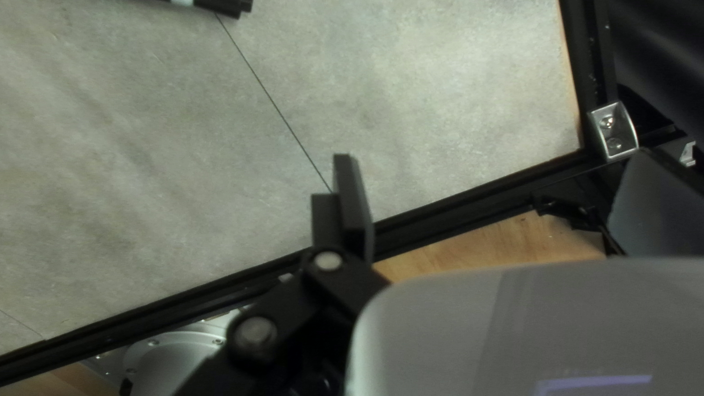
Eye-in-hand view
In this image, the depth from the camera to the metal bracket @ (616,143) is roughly 28 centimeters.
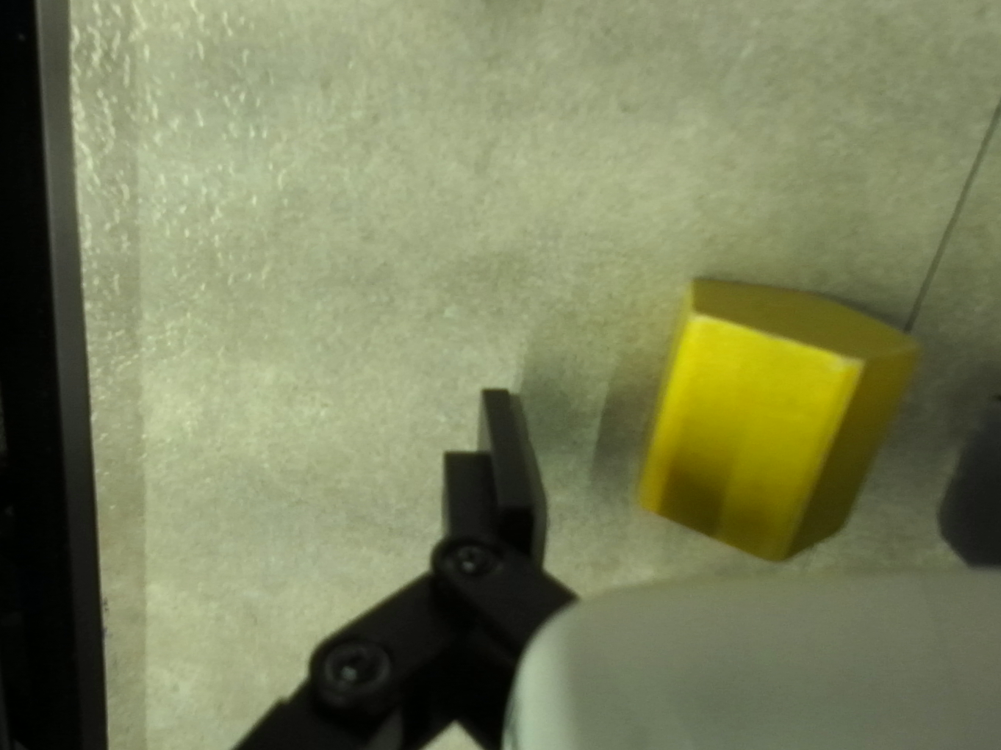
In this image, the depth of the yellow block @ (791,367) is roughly 13 centimeters.
